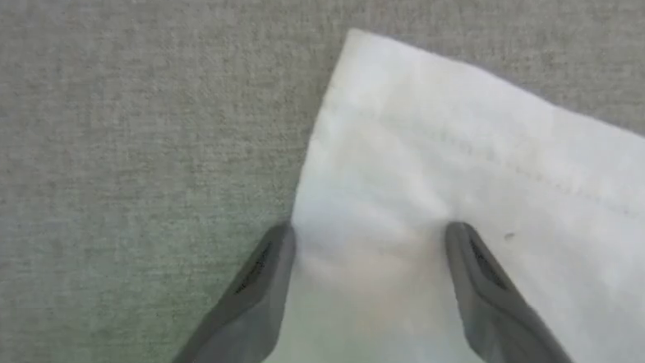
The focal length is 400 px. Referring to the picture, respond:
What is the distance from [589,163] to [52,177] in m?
0.139

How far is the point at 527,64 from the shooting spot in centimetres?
10.6

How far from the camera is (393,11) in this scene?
108 millimetres

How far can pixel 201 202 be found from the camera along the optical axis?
10.5 centimetres

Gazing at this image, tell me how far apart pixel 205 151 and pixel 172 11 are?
36 mm

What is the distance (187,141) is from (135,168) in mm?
14

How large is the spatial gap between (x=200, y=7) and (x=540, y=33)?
0.090 metres

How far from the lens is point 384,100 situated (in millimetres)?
103

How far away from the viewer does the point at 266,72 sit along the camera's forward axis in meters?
0.107

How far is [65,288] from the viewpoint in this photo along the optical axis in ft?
0.340

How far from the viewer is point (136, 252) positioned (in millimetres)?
104

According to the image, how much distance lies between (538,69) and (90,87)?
116 millimetres

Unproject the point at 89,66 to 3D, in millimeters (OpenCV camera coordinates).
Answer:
(-57, -28, 105)

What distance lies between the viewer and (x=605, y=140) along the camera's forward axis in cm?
10.4

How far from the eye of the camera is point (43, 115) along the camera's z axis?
0.342 ft

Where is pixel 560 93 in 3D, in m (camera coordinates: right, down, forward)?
(0.065, -0.024, 0.106)

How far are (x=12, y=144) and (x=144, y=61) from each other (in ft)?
0.126

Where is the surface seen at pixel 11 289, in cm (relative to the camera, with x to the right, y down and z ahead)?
(-7.9, 2.7, 10.4)
